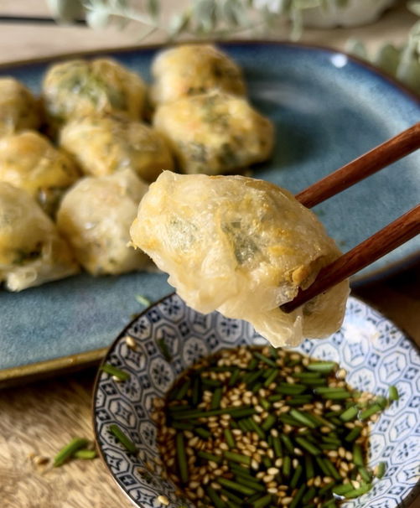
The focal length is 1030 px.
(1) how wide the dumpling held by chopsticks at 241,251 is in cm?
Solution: Approximately 3.9 centimeters
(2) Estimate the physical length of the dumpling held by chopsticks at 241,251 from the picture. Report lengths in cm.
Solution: Approximately 6.2 centimeters
